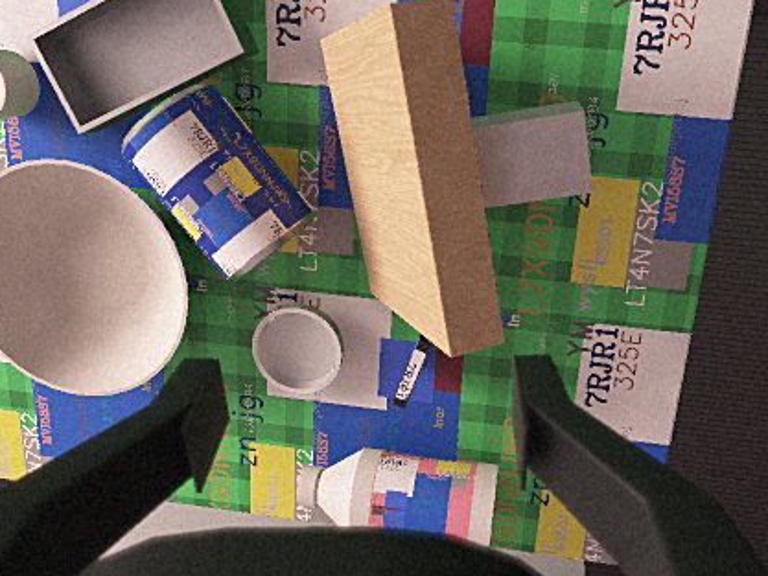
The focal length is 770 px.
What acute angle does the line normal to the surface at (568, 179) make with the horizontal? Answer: about 90 deg
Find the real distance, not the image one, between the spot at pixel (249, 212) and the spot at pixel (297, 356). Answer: about 5 inches
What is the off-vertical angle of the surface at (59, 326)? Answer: about 52 deg
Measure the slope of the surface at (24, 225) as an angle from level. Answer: about 40 deg
